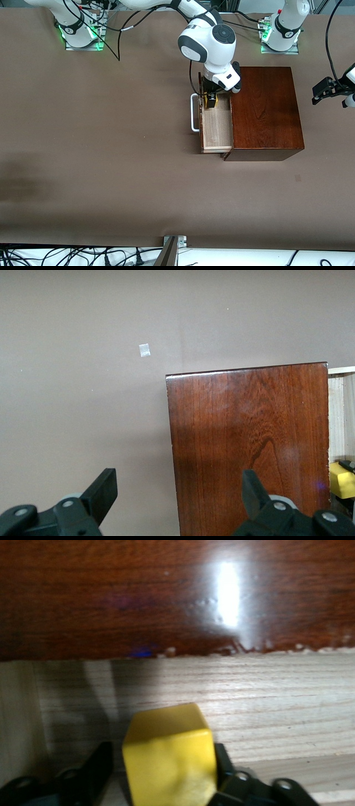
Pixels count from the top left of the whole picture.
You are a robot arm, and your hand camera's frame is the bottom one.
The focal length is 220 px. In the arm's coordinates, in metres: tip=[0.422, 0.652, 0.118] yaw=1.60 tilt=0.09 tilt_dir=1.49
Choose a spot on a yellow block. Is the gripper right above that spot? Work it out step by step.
Yellow block: at (169, 759)
Going straight down, the gripper lands at: (164, 751)
Offset right in the image ≈ 0.003 m
Offset up in the image ≈ 0.018 m (measured parallel to the ground, though from here the point appears below the landing spot)
Image right, in the arm's axes = (cos(yaw), sin(yaw)) = (cos(1.60), sin(1.60)) = (-0.029, 1.000)
Image up, in the arm's axes = (-sin(yaw), cos(yaw)) = (-1.000, -0.029)
Move = offset right * image right + offset up * image up = 0.003 * (-0.029, 1.000) + 0.018 * (-1.000, -0.029) = (-0.018, 0.002) m
New position = tip + move = (0.422, 0.652) + (-0.018, 0.002) = (0.404, 0.654) m
Distance to move = sqrt((-0.018)^2 + 0.002^2) = 0.018 m
Lined up (within 0.02 m)? 0.018 < 0.02, so yes
